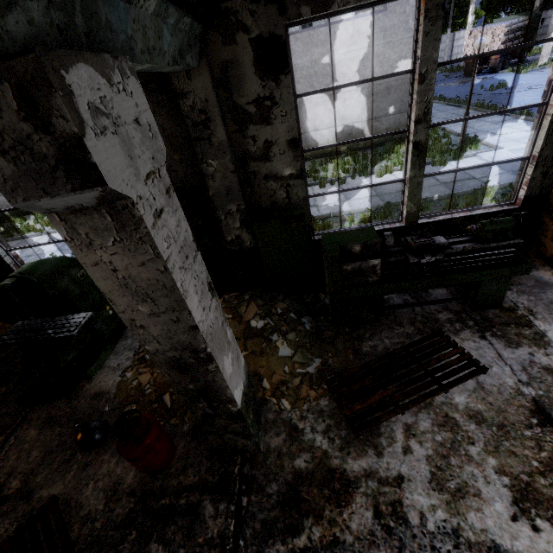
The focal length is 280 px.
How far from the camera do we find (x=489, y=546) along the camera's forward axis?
246cm

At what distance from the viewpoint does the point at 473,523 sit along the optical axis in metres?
2.60

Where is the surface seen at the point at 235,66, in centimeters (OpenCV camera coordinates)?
(-56, -288, 378)

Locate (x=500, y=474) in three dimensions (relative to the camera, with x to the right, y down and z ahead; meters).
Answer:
(2.30, 2.03, 2.84)

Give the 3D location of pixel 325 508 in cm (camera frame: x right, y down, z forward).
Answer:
(51, 242, 288)

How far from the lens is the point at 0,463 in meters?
3.96

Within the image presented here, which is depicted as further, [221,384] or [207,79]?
[207,79]

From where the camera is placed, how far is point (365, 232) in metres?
4.11

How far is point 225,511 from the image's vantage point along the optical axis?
3.03 m

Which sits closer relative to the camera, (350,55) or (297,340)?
(297,340)

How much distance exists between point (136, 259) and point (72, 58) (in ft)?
3.32

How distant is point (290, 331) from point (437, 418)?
2226 mm

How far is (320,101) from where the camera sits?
12.5 metres

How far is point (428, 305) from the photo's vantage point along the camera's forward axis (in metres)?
4.58

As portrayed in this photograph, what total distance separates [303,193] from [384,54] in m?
11.0

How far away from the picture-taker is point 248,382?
3258 millimetres

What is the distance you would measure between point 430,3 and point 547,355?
4767 millimetres

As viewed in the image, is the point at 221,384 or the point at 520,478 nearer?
the point at 221,384

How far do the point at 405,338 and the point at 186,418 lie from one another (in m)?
3.52

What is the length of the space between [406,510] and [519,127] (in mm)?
15636

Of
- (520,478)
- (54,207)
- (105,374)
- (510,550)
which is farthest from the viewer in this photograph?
(105,374)

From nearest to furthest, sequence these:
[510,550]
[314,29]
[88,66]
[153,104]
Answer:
[88,66]
[510,550]
[153,104]
[314,29]

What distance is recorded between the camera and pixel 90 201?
1.49m
